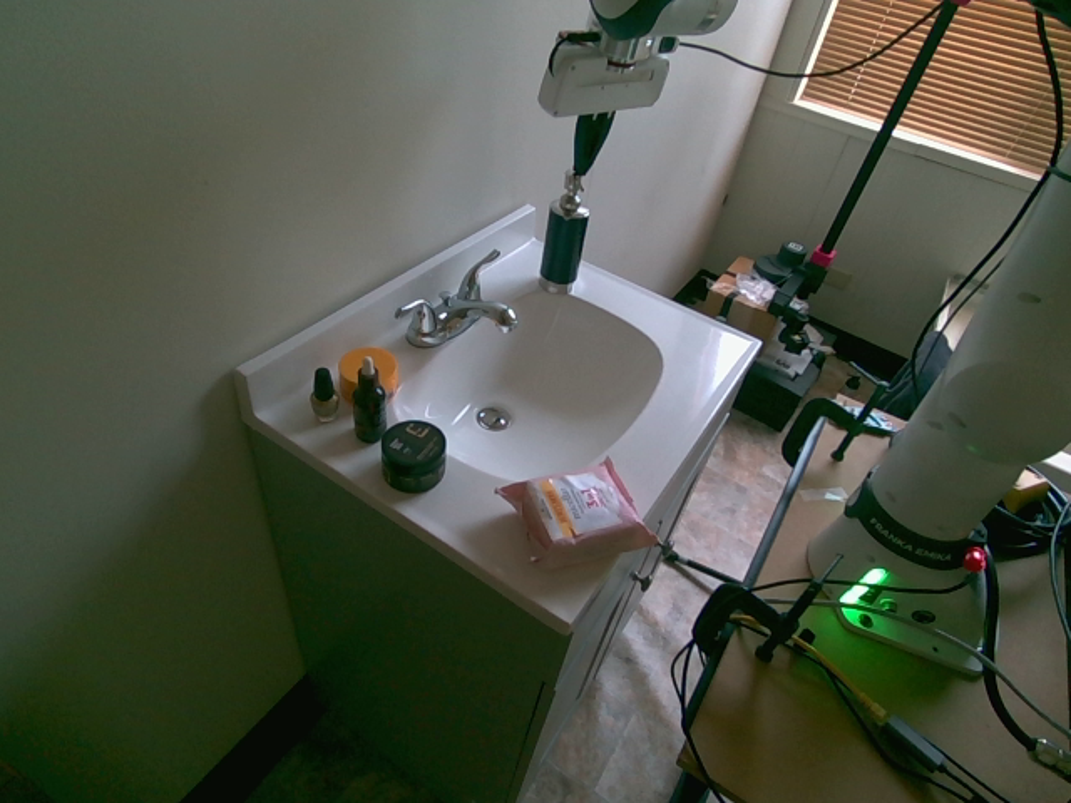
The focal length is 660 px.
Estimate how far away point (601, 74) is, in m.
0.850
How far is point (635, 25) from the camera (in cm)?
68.4
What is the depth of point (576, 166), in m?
0.968
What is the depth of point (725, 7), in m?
0.730
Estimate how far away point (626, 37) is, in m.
0.703
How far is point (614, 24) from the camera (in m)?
0.692
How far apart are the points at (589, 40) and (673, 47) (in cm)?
13.1
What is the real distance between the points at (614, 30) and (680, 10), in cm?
7.0
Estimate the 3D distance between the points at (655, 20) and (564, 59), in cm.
15.1
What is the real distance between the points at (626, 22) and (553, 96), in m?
0.163
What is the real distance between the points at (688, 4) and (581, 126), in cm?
24.6
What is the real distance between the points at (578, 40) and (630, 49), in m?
0.066
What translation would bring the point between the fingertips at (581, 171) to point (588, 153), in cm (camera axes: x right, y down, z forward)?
0.7, -1.5, -3.4
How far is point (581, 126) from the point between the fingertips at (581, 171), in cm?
7.1
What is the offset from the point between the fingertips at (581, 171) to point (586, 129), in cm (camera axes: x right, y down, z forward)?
0.3, -3.6, -6.2
